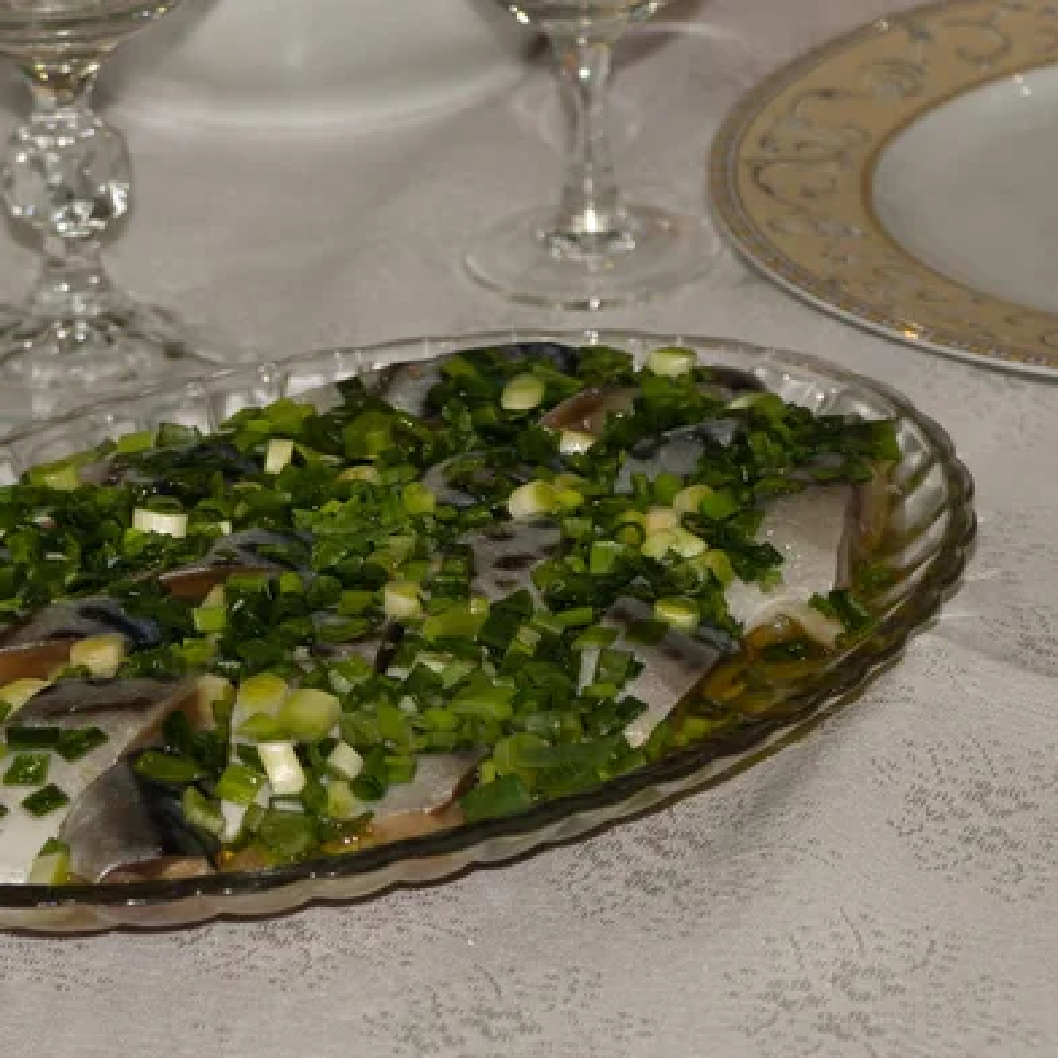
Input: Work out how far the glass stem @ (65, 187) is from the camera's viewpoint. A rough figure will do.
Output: Roughly 103 cm.
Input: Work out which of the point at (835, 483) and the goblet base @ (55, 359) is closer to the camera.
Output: The point at (835, 483).
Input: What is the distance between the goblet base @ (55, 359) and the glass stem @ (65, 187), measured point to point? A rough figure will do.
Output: Roughly 5 cm.
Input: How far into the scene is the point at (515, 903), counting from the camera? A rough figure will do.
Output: Roughly 80 cm.
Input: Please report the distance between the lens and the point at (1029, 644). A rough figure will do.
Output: Roughly 88 cm.
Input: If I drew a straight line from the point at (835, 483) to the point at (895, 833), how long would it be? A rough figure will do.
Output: Roughly 7 cm.
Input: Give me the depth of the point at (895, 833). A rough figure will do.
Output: Roughly 82 cm.
